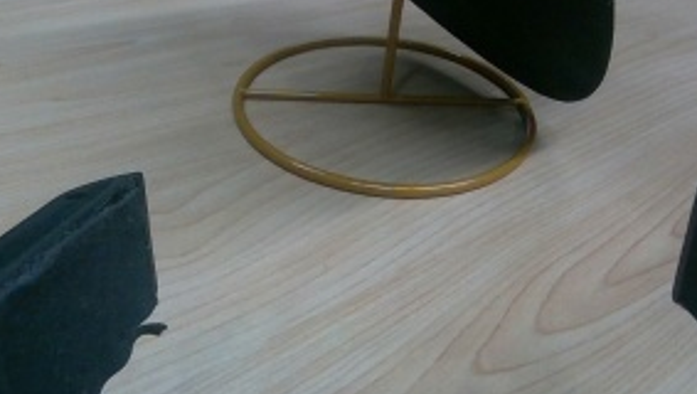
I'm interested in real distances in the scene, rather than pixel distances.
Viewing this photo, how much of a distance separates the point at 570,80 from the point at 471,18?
0.171 feet

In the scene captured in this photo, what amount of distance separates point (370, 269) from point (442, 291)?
27 millimetres

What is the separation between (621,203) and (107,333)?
22.2 centimetres

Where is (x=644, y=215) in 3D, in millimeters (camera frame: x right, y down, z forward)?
(129, 8, 228)

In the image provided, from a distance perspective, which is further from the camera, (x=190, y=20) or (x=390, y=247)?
(x=190, y=20)

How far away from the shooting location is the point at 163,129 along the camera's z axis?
0.258 meters

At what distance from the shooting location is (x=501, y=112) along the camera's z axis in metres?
0.290

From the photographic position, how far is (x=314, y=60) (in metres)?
0.323

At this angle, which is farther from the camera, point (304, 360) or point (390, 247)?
point (390, 247)

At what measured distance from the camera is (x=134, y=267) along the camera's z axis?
8.4 cm

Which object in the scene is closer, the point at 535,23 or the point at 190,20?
the point at 535,23

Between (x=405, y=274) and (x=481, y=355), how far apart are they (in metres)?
0.040

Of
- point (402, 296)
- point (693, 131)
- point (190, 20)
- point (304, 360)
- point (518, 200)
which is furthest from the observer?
point (190, 20)

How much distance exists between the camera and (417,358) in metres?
0.168

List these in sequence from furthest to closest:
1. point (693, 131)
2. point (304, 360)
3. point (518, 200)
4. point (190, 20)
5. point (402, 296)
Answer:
point (190, 20) > point (693, 131) > point (518, 200) > point (402, 296) > point (304, 360)

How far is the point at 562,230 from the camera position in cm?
21.8

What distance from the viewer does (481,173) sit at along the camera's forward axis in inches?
9.41

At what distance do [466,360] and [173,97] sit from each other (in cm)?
20.0

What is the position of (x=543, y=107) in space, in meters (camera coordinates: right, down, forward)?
(0.110, -0.051, 0.298)

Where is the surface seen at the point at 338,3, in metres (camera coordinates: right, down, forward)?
(-0.007, -0.148, 0.405)

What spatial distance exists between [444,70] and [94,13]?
0.778 feet

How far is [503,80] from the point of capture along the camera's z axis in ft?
1.015

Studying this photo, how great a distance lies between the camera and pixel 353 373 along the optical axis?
162 millimetres
